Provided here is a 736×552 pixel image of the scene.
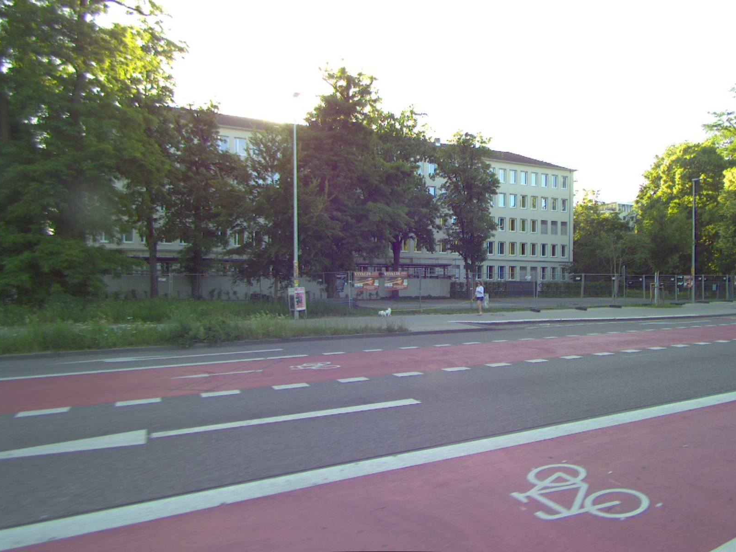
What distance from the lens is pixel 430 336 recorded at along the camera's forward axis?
1302 cm

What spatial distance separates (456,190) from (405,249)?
44.4 ft

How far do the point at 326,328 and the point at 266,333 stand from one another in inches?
71.4

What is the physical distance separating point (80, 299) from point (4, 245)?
4.16 m

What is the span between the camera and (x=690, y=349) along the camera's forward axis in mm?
9723

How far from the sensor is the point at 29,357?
32.9 ft

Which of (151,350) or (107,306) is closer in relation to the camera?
(151,350)

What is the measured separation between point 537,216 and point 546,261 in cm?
622

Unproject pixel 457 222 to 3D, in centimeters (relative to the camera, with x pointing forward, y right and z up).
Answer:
(4918, 986, 558)

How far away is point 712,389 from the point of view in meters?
5.94

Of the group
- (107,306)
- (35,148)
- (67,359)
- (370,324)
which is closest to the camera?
(67,359)

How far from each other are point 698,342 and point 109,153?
20.2 meters

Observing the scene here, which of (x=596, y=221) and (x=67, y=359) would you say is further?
(x=596, y=221)

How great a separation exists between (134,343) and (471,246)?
37.4m

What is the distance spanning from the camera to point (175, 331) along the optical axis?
12189mm

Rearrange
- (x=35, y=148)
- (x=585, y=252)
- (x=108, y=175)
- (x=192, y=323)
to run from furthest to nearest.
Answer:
(x=585, y=252) → (x=35, y=148) → (x=108, y=175) → (x=192, y=323)

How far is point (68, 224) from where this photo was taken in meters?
19.4

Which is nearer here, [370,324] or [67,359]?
[67,359]

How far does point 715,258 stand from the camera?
47.0 metres

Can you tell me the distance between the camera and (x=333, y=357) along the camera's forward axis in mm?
9112

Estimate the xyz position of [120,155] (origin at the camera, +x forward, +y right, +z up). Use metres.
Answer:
(17.90, -9.47, 4.46)

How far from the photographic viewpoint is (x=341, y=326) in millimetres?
14379

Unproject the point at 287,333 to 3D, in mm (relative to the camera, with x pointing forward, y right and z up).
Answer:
(13193, -2310, -1590)
